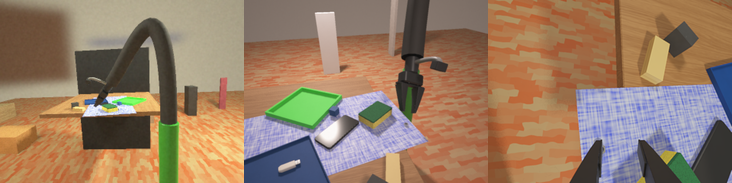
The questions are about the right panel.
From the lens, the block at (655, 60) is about 0.248 metres away.
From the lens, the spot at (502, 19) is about 0.864 metres away.
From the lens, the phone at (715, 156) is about 0.252 metres away.
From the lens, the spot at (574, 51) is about 0.981 metres away.
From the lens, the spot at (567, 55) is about 0.954 metres away.
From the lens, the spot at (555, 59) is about 0.918 metres away.
